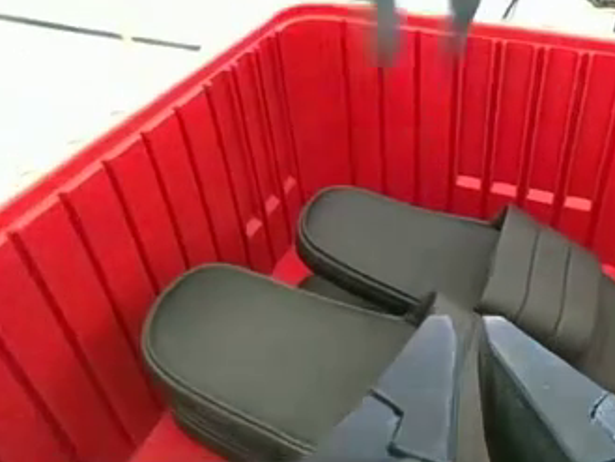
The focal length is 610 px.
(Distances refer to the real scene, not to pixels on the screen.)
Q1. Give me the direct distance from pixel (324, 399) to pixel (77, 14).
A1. approx 3.716 meters

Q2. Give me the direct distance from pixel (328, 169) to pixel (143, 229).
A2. approx 0.223 meters

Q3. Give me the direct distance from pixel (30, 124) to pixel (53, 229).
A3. approx 2.578 meters

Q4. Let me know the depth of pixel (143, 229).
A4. The camera is 0.374 meters from pixel (143, 229).

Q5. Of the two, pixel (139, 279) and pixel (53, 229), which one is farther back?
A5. That's pixel (139, 279).

